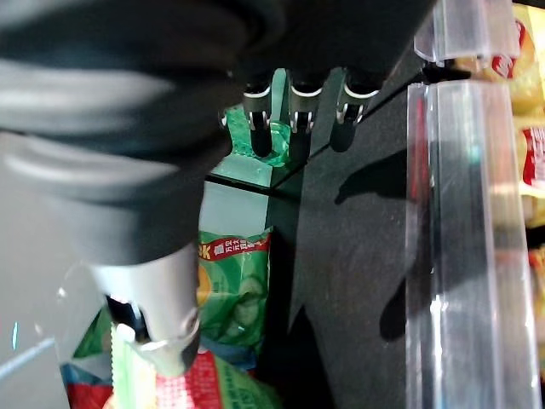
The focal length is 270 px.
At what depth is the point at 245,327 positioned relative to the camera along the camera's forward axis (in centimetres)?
32.5

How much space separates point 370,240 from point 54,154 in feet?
0.60

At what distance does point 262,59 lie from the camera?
7.0cm

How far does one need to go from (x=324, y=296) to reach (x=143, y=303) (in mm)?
187

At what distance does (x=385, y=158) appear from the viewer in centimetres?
18.6

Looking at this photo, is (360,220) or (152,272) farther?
(360,220)

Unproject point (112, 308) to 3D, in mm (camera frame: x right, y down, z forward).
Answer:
(-37, 23, 68)

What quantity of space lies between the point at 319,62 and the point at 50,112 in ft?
0.22

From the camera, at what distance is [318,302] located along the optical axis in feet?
0.77

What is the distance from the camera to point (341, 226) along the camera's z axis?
0.22 meters

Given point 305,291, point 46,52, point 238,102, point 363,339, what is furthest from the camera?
point 305,291

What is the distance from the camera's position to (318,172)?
0.28 metres

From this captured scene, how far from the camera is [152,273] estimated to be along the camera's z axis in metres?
0.06

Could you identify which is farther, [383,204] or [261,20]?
[383,204]

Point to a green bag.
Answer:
(234, 282)

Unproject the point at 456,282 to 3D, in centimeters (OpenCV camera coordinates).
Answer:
(8.5, 2.8, 11.7)

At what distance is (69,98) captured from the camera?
4.1cm

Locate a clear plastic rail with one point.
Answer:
(447, 214)

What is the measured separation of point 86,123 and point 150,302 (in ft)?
0.14
